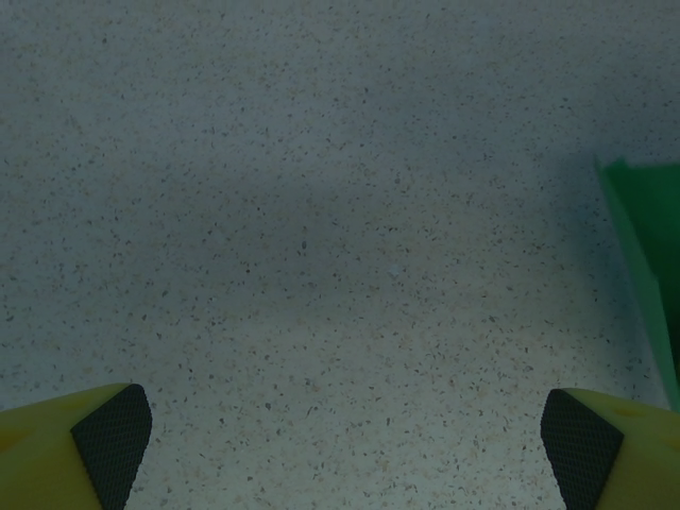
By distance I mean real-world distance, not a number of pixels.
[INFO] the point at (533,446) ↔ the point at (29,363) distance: 310 mm.
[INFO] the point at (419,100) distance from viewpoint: 333 mm.
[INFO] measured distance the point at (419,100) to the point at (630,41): 220 mm.
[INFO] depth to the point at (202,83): 321 mm.
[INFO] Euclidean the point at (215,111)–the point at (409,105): 152 mm.
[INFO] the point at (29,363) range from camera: 244 mm.
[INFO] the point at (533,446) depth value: 253 mm.
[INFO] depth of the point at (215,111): 313 mm.
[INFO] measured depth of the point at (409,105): 331 mm.
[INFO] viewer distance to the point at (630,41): 377 mm.
